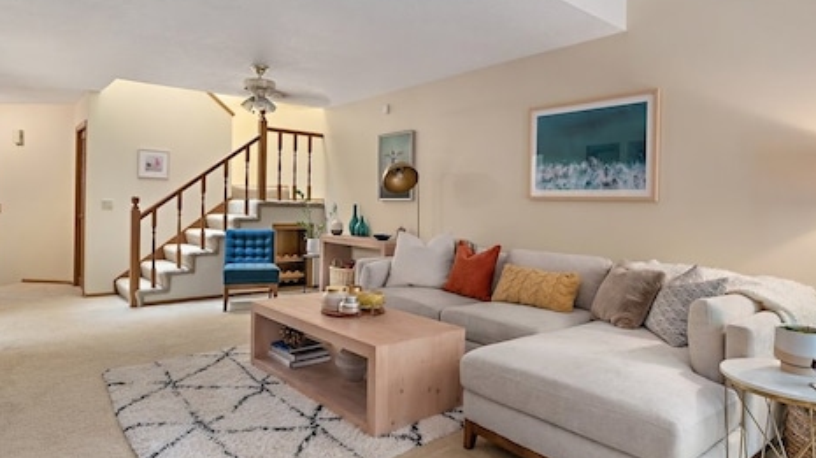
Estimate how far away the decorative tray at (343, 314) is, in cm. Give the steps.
Endpoints: (322, 313), (361, 314)
Physical size ≈ 23.4 cm
Apparent size = sqrt((361 - 322)^2 + (314 - 313)^2) = 39 px
Focal length ≈ 520 px
Depth = focal length * physical size / apparent size = 520 * 23.4 / 39 = 312.0 cm
